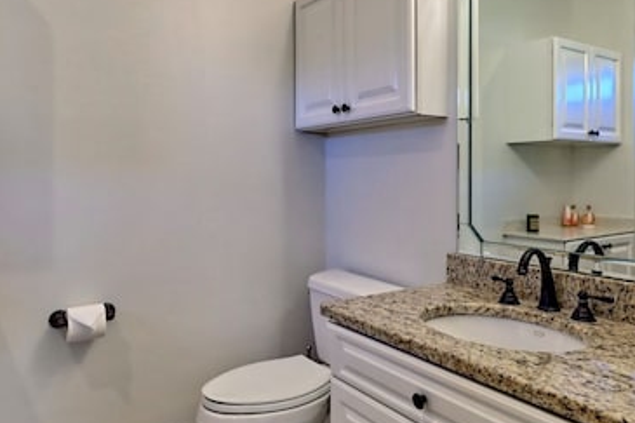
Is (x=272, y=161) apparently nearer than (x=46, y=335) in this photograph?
No

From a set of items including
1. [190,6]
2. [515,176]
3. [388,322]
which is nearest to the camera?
[388,322]

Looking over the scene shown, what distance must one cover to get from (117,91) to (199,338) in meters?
1.05

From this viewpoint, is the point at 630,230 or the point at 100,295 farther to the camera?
the point at 100,295

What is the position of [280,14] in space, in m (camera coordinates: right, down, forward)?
(-0.17, -0.91, 2.29)

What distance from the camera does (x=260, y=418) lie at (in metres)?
1.72

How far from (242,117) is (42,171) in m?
0.80

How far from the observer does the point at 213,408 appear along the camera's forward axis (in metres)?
1.75

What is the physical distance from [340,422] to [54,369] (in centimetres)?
108

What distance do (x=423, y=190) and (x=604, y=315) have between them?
2.52 feet

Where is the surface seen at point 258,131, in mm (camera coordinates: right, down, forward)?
(-263, -363, 2266)

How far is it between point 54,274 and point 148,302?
36 centimetres

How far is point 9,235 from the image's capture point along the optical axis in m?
1.78

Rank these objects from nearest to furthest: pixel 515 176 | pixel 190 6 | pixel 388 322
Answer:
pixel 388 322
pixel 515 176
pixel 190 6

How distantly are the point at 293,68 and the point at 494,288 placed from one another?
133 cm

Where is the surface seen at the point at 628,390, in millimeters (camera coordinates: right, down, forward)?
(558, 318, 921)

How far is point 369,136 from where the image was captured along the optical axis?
2.17 metres

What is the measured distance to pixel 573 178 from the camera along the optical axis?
1.54m

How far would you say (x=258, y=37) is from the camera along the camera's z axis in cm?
224

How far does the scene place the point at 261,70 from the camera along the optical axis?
2.26 metres

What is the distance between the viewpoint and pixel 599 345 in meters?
1.16

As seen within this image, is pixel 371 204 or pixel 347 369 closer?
pixel 347 369

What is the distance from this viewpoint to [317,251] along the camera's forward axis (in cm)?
246
